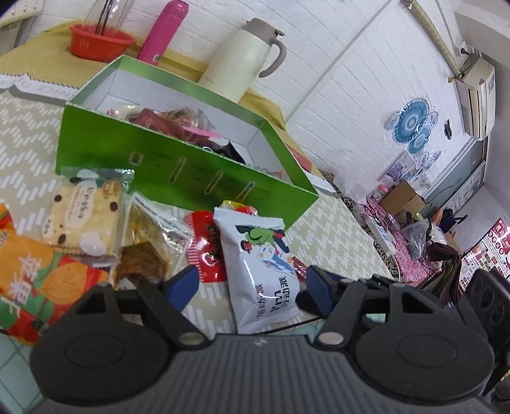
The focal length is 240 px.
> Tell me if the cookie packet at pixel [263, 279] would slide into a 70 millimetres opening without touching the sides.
yep
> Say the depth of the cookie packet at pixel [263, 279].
173 millimetres
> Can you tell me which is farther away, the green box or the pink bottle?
the pink bottle
